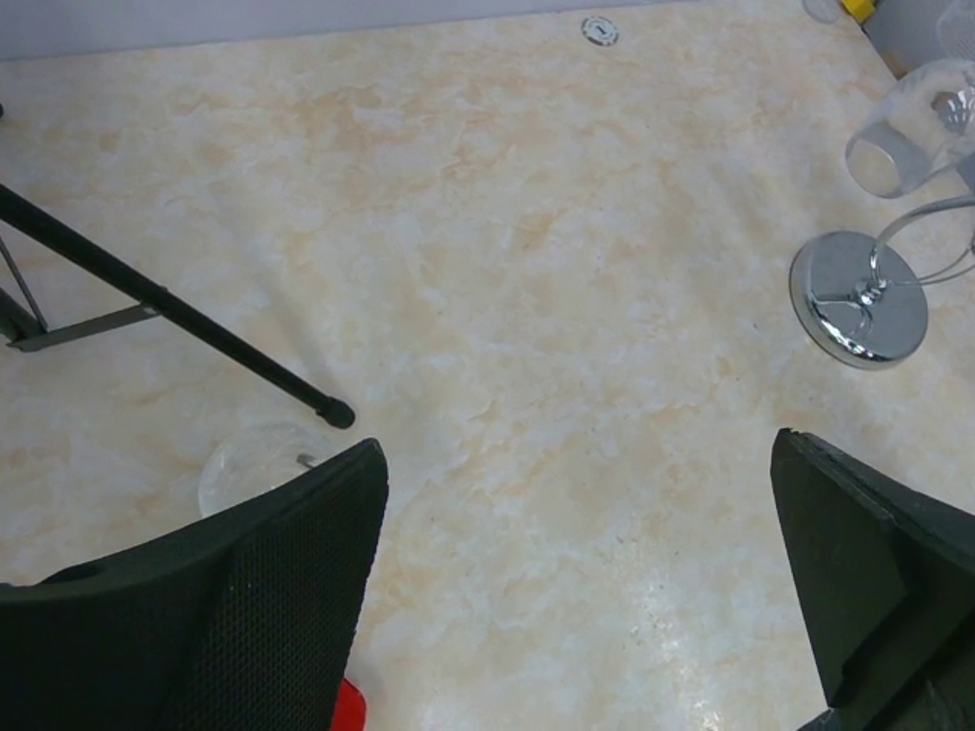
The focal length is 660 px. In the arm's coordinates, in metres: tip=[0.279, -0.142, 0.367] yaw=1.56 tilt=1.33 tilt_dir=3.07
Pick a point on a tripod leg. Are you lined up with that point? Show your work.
Tripod leg: at (88, 260)
Where the gripper would land if it went straight down: (457, 609)
Gap right in the picture ~ -0.201 m
Gap up in the picture ~ 0.133 m
Picture right, in the arm's axes = (cos(yaw), sin(yaw)) = (cos(1.56), sin(1.56)) = (0.011, 1.000)
Picture up, in the arm's axes = (-sin(yaw), cos(yaw)) = (-1.000, 0.011)
Move = gap right * picture right + gap up * picture up = -0.201 * (0.011, 1.000) + 0.133 * (-1.000, 0.011) = (-0.135, -0.200) m
New position = tip + move = (0.279, -0.142) + (-0.135, -0.200) = (0.144, -0.342) m
Distance to move = sqrt((-0.135)**2 + (-0.200)**2) = 0.241 m
Lined up (within 0.02 m)? 0.241 >= 0.02, so no
